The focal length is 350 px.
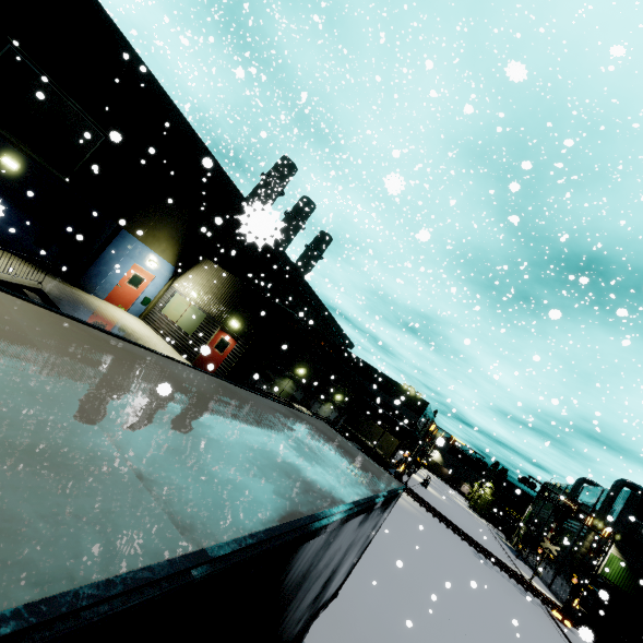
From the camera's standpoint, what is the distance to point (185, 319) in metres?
19.4

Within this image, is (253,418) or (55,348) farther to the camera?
(253,418)

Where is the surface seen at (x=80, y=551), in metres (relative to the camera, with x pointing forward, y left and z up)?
(1.11, 0.76, -0.73)

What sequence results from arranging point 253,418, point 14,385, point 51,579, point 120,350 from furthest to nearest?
point 253,418 → point 120,350 → point 14,385 → point 51,579

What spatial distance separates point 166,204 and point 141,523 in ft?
63.5

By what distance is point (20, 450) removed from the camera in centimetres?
134

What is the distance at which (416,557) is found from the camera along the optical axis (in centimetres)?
1918

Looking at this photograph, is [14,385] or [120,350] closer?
[14,385]

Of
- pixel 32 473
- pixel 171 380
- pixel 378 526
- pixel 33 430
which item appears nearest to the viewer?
pixel 32 473

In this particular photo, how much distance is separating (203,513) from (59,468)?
683mm

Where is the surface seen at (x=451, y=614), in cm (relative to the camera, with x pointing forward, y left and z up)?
(1478, -568, -1279)

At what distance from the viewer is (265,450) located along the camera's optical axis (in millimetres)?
3438

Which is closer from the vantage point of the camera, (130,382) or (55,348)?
(55,348)

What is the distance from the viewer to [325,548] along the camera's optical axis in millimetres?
3568

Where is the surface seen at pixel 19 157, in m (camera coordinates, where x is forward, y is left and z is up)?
(13.55, 11.33, 6.11)

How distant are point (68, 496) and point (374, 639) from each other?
1179cm

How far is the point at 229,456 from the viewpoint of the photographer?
2.66 metres

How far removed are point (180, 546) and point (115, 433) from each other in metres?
0.78

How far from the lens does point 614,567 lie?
36.4 metres

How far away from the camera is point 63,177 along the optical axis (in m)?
14.8

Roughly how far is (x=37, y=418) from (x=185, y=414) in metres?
1.34

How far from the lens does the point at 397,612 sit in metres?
11.7

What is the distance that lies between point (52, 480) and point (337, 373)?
24.4 m
